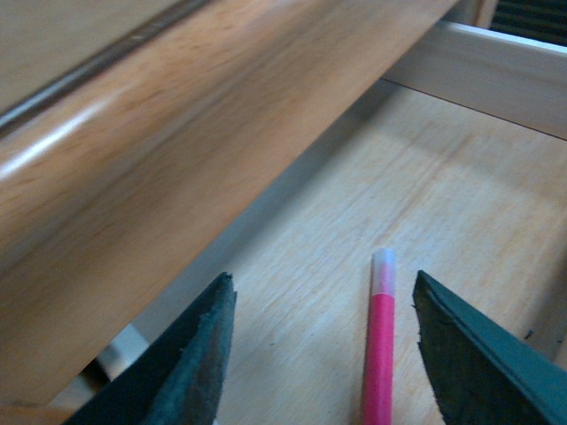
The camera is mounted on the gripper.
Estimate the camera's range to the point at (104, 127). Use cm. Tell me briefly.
Roughly 8.1 cm.

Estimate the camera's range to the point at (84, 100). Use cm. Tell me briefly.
Roughly 8.0 cm.

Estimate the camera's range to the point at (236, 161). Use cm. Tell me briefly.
Roughly 13.6 cm.

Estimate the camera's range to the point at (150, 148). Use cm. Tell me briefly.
Roughly 9.3 cm.

